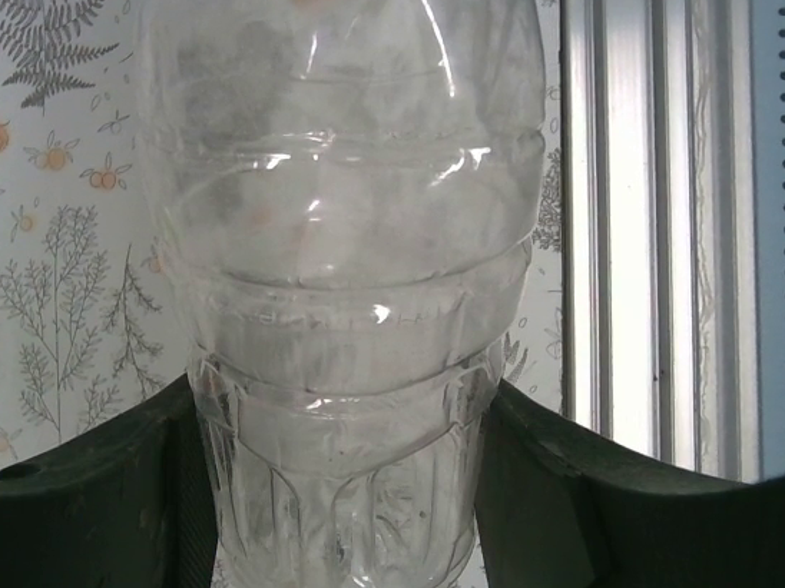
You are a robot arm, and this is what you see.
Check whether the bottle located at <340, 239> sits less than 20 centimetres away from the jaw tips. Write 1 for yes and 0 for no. 1
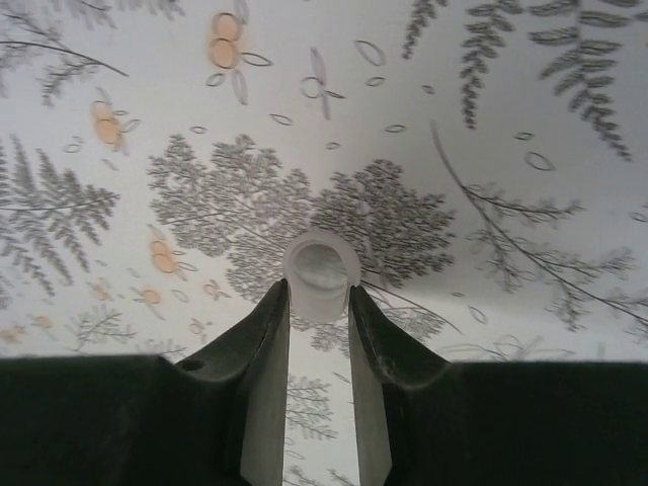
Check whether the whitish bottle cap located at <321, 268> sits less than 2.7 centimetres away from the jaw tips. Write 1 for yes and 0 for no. 1
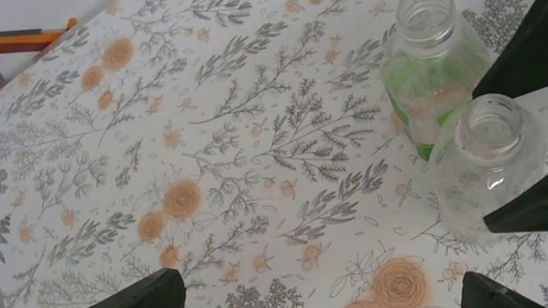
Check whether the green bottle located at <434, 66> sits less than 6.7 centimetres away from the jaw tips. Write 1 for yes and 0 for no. 0
